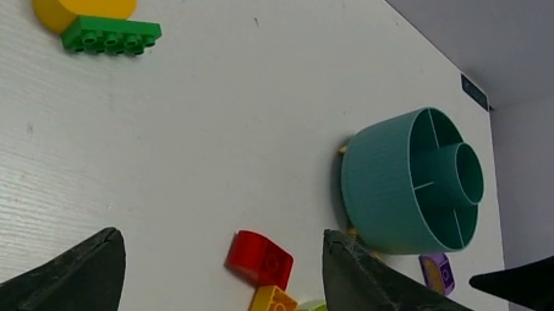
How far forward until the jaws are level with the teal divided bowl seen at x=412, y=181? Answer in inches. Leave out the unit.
8.8
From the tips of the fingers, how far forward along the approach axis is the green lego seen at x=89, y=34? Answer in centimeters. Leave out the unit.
19.4
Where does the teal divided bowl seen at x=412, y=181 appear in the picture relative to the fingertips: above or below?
above
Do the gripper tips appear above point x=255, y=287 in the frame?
yes
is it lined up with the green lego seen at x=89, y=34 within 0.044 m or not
no
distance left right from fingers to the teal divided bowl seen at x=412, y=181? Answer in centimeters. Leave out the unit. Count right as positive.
17.5
